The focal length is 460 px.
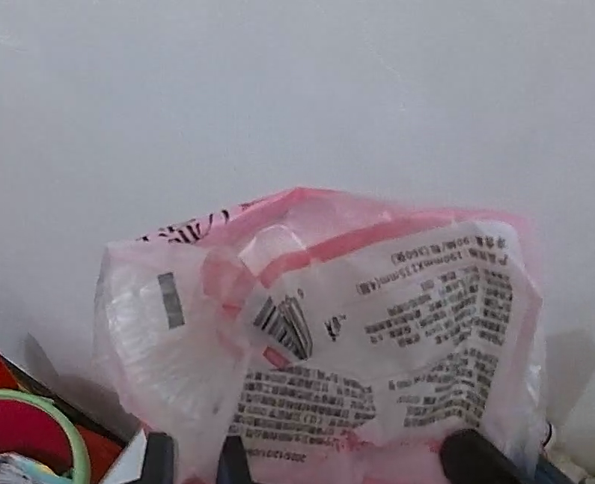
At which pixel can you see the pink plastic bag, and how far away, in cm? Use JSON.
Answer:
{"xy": [327, 358], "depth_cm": 12.9}

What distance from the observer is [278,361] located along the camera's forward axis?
12.4cm

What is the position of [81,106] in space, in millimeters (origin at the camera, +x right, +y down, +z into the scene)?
(-152, -106, 303)

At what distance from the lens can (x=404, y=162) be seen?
244 millimetres

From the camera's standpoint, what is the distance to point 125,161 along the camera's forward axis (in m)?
0.321

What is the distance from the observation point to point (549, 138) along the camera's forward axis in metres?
0.203

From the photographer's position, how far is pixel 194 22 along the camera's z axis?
0.235m

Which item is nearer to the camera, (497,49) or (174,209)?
(497,49)

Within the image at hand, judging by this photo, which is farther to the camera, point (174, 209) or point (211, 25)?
point (174, 209)

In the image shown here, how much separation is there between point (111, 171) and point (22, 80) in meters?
0.108

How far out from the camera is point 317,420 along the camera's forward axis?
125 mm

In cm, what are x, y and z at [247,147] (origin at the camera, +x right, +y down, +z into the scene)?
(-2.9, -5.8, 27.7)

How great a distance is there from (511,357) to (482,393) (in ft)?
0.059

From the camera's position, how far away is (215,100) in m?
0.264

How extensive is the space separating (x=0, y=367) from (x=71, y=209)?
0.287 metres

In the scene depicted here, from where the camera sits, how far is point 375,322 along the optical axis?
0.443 feet

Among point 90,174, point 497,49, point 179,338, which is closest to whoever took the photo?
point 179,338
